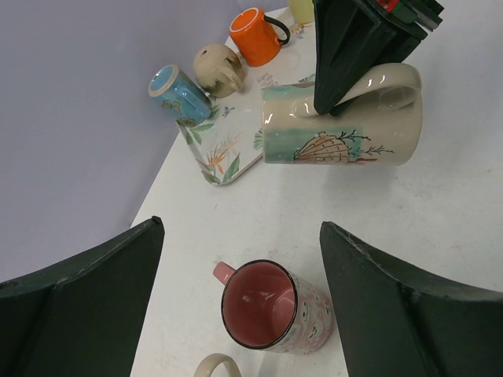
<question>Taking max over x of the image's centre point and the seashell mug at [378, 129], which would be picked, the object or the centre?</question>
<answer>The object</answer>
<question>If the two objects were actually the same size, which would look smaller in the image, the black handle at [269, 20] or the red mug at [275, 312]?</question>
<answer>The black handle</answer>
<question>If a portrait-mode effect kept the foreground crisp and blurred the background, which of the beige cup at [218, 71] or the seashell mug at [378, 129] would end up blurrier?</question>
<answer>The beige cup</answer>
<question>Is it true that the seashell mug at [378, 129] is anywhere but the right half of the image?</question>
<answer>No</answer>
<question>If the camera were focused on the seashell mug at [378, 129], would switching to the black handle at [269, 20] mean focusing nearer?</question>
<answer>No</answer>
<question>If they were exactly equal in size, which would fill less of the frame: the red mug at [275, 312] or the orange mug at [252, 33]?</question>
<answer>The orange mug</answer>
